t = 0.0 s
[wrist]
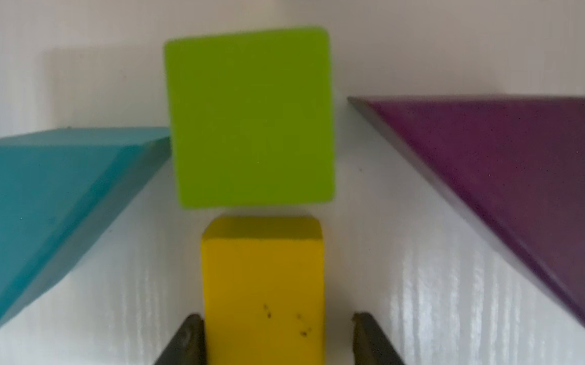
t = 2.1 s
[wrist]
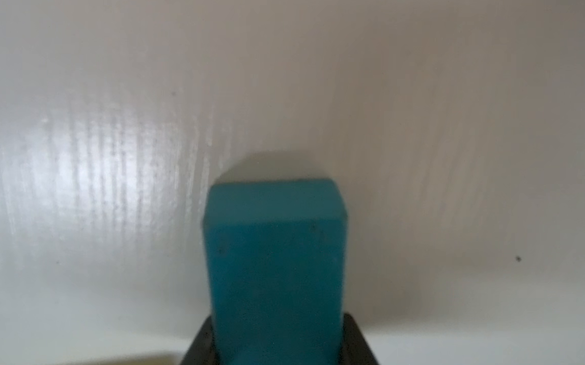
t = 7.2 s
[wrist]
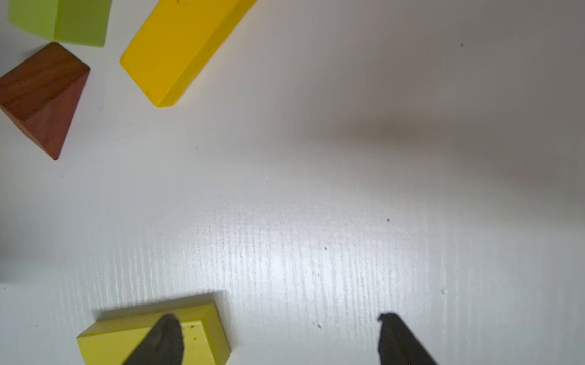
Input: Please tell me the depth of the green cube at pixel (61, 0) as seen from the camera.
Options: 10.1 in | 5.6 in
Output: 5.6 in
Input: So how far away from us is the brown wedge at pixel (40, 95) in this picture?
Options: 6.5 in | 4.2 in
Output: 6.5 in
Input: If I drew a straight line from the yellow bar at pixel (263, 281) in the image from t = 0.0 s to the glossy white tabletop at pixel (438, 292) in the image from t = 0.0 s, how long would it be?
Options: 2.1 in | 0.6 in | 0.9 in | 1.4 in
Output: 2.1 in
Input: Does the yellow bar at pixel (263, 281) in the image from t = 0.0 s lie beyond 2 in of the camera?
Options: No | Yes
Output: Yes
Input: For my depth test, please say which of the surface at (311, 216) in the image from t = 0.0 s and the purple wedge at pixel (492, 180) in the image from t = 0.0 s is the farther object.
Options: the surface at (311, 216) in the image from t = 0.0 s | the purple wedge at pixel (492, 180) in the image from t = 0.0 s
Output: the surface at (311, 216) in the image from t = 0.0 s
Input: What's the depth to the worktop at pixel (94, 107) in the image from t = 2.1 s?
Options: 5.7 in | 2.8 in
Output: 2.8 in
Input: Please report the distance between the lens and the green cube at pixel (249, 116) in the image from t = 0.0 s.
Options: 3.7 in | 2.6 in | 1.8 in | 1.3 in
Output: 2.6 in
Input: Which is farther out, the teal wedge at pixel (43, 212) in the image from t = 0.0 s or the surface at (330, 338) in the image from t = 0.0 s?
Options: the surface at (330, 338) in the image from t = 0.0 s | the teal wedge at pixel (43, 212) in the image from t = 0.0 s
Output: the surface at (330, 338) in the image from t = 0.0 s
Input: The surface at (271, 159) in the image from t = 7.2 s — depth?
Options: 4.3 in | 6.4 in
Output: 6.4 in
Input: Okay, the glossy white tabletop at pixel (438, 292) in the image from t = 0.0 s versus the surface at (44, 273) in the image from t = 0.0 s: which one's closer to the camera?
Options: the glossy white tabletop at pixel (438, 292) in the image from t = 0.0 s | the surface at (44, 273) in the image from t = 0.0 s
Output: the surface at (44, 273) in the image from t = 0.0 s
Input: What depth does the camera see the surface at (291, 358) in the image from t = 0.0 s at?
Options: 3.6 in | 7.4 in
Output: 3.6 in
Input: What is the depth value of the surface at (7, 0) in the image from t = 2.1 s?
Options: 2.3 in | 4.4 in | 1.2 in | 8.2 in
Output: 2.3 in
